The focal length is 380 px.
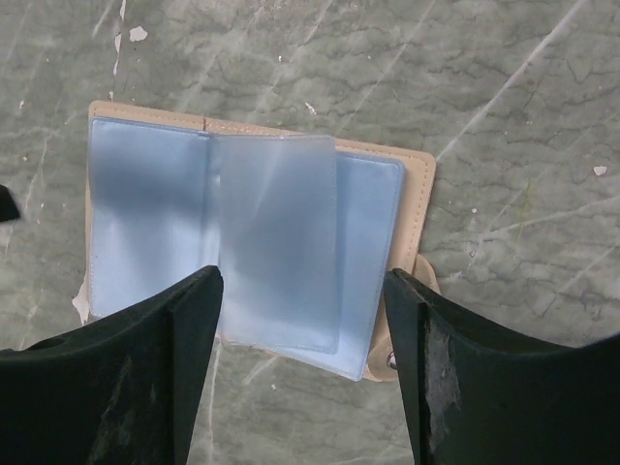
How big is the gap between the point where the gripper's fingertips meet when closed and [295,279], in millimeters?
24

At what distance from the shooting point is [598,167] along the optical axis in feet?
0.477

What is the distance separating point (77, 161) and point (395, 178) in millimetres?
155

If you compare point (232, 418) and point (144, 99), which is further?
point (232, 418)

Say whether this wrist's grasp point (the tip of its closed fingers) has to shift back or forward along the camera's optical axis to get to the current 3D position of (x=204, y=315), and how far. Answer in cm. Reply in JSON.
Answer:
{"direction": "back", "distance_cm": 2.2}

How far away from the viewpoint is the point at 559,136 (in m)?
0.146

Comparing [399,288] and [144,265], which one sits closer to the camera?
[399,288]

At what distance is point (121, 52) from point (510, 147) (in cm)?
17.4

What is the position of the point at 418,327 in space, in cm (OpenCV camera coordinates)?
(2.7, 2.6, 10.1)

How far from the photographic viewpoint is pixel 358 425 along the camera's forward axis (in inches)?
7.38

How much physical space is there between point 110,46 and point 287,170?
0.101 m

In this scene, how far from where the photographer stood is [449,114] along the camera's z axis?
0.152m

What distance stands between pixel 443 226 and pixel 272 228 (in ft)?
0.241

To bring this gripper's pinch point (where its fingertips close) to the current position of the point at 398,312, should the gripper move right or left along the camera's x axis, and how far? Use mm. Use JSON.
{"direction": "right", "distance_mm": 29}

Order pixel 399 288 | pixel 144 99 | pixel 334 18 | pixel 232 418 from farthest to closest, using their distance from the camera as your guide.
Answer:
pixel 232 418 > pixel 144 99 > pixel 334 18 > pixel 399 288

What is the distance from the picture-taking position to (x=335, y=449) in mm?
192

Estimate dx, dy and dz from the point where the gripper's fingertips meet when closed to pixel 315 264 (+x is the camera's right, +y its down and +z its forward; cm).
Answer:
(0.2, -0.1, 1.9)

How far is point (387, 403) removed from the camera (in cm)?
18.2

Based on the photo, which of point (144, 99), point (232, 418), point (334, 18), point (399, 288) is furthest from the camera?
point (232, 418)

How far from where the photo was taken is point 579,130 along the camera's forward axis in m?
0.144

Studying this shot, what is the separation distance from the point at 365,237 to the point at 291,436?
4.51 inches

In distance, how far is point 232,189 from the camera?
0.563 feet

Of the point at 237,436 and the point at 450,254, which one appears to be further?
the point at 237,436

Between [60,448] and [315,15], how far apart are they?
6.27 inches

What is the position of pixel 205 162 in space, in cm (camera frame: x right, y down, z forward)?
(-5.0, -3.1, 17.2)

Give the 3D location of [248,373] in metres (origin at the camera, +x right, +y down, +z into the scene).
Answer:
(-0.035, 0.073, 0.193)

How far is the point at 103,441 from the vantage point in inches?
2.71
